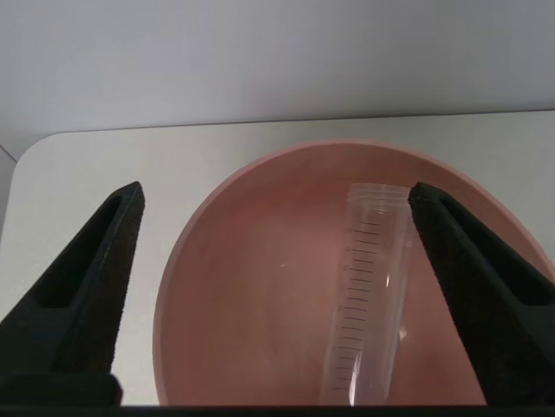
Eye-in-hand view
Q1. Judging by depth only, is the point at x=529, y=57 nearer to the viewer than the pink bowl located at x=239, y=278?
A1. no

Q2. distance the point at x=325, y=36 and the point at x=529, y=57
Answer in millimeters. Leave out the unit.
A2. 132

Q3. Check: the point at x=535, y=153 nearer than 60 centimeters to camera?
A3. yes

